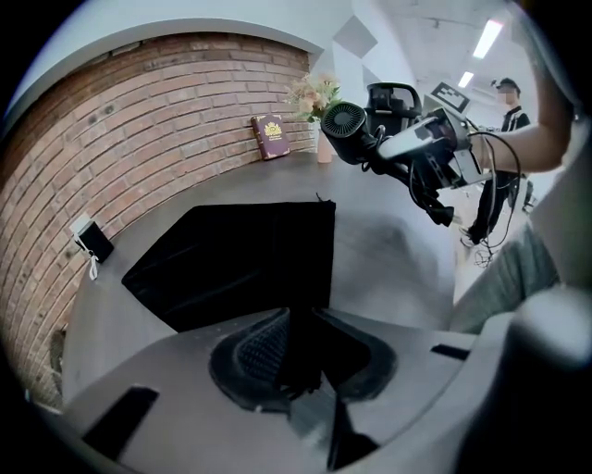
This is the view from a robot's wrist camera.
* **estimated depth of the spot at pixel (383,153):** 6 in.
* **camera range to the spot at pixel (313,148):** 37 in.
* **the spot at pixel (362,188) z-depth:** 13 in.
